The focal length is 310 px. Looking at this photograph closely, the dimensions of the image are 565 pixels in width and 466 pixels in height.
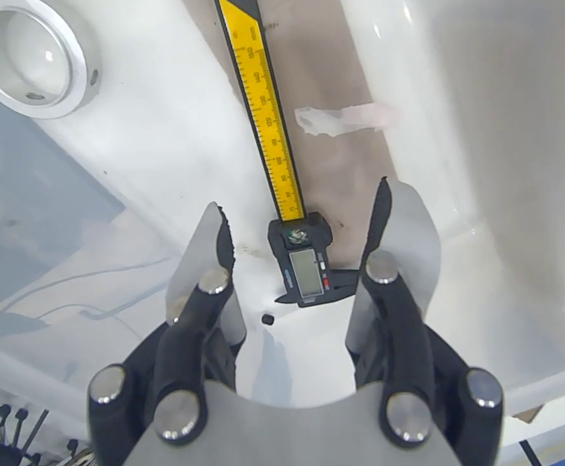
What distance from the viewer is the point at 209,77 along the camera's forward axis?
133mm

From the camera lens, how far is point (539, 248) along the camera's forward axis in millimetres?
129

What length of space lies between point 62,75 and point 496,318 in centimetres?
23.9

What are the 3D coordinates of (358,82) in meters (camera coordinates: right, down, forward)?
(0.035, -0.070, 0.135)

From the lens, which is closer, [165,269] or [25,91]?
[25,91]

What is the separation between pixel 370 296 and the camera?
82 millimetres

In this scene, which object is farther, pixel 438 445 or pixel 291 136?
pixel 291 136

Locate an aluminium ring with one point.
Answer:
(34, 53)

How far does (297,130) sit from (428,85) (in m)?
0.066

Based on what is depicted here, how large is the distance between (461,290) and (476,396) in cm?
13.1

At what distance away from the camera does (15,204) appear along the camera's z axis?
12.5 cm

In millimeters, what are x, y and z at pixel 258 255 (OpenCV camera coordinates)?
(-15, 14, 200)

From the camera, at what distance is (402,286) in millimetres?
84

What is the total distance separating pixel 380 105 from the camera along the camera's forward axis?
14.2cm

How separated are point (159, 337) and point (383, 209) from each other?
0.081 m

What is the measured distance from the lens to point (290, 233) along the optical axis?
171 millimetres

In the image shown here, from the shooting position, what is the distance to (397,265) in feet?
0.291

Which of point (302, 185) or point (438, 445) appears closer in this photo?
point (438, 445)
